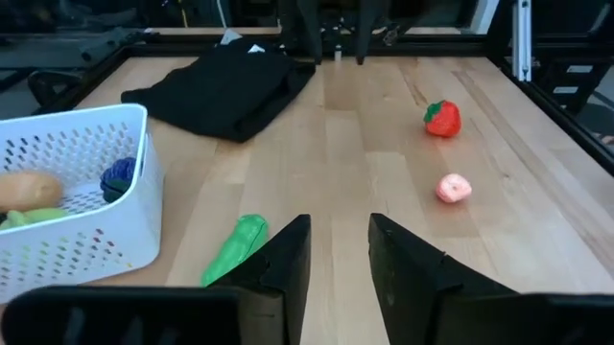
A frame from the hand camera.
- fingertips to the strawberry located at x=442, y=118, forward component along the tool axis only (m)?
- 0.296 m
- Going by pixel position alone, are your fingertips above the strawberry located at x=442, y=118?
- no
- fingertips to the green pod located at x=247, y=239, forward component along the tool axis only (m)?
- 0.128 m
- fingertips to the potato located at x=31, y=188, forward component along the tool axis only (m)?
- 0.172 m
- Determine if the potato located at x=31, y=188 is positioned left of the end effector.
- yes
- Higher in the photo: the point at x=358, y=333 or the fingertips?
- the fingertips
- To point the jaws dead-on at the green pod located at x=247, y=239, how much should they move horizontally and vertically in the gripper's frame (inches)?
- 2.4 in to the left and 3.2 in down
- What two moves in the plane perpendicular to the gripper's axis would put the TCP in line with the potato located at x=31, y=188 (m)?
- 0.274 m to the left and 0.055 m down
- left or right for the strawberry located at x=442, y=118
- right
